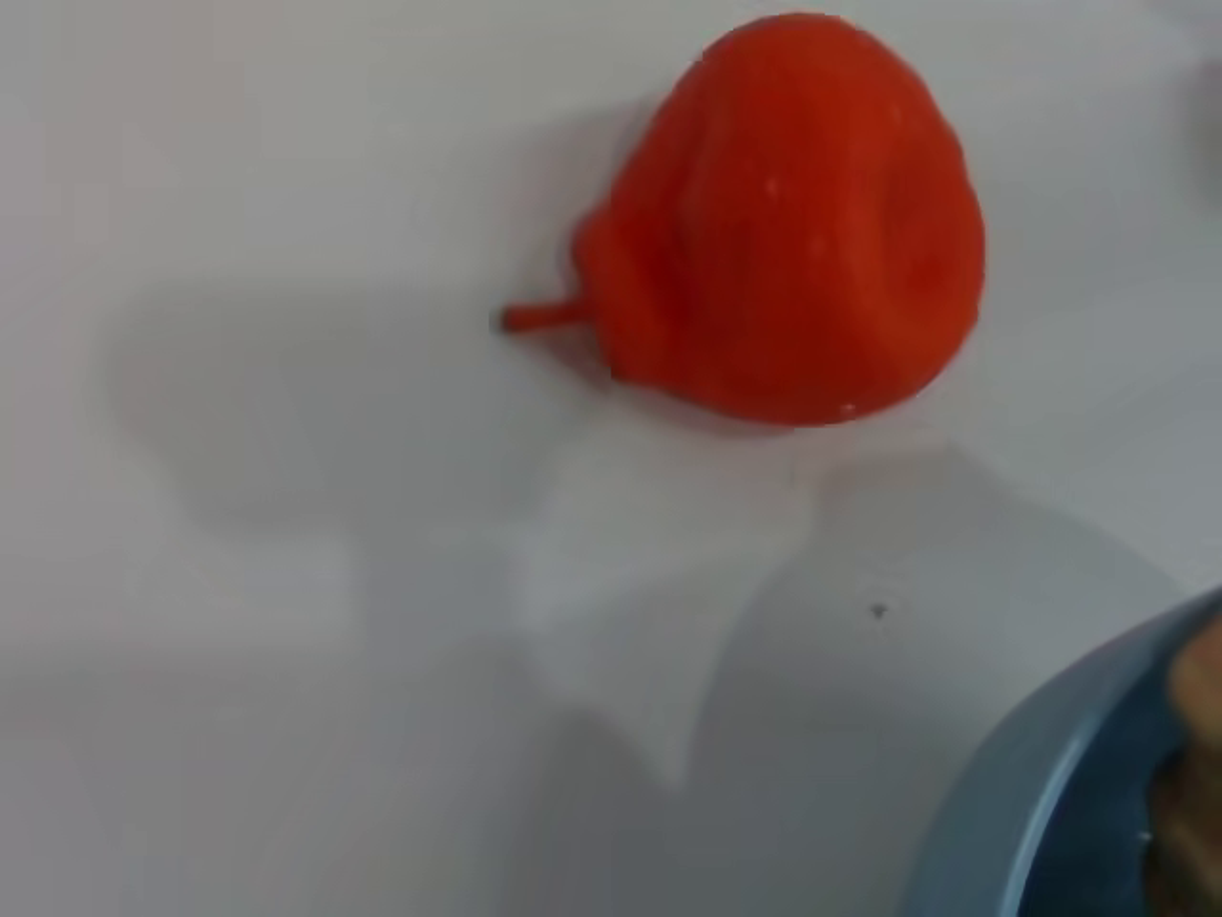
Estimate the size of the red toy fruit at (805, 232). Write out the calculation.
Real size ≈ 7.7 cm
Edge pixels: (681, 396), (921, 80)
Size in pixels = √((921 − 681)² + (396 − 80)²) = 397 px
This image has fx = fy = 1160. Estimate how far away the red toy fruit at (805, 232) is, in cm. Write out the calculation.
Depth = focal length × real size ÷ size in pixels = 1160 × 7.7 ÷ 397 = 22.5 cm
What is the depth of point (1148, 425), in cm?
29.3
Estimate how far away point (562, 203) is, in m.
0.275
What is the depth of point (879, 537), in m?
0.265
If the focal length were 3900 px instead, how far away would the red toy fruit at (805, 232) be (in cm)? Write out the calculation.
Depth = focal length × real size ÷ size in pixels = 3900 × 7.7 ÷ 397 = 75.6 cm
